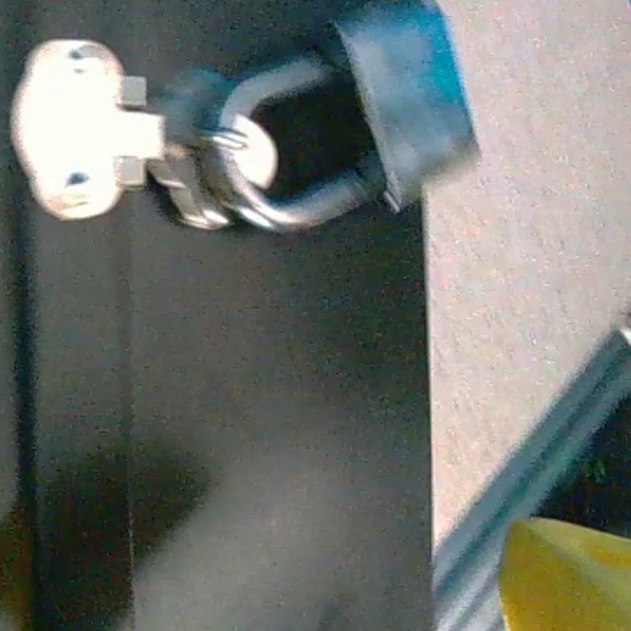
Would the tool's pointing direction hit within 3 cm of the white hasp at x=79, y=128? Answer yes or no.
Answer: no
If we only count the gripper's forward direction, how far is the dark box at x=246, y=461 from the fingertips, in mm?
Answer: Approx. 23 mm.
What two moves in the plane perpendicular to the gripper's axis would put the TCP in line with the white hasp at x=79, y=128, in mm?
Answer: Move 22 mm left and 51 mm up.
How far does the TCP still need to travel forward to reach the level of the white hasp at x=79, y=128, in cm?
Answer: Around 2.7 cm to go.
